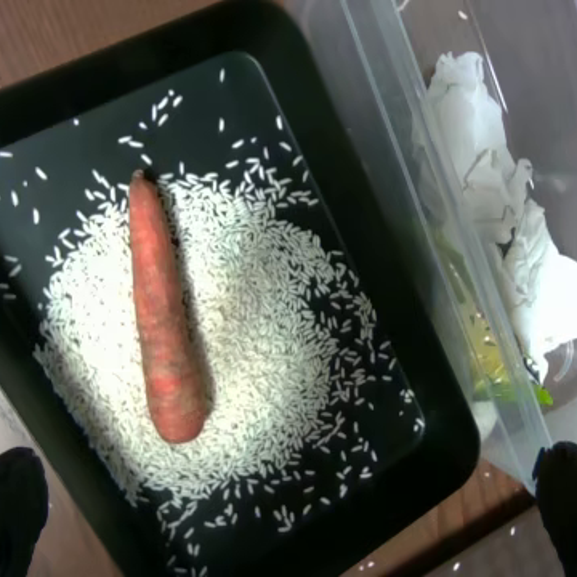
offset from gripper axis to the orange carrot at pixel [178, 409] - 5.2 cm left; 9.0 cm down
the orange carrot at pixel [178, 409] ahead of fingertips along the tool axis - 12.9 cm
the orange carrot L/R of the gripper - Left
